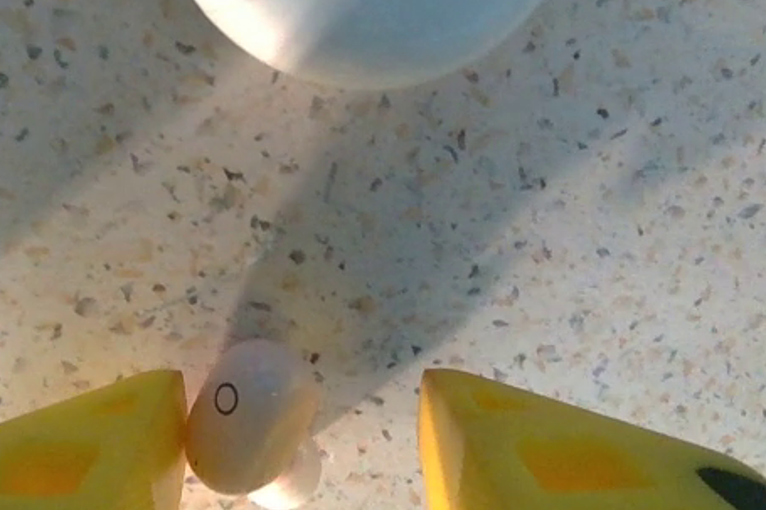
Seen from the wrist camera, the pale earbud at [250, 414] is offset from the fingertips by 0.7 cm left.
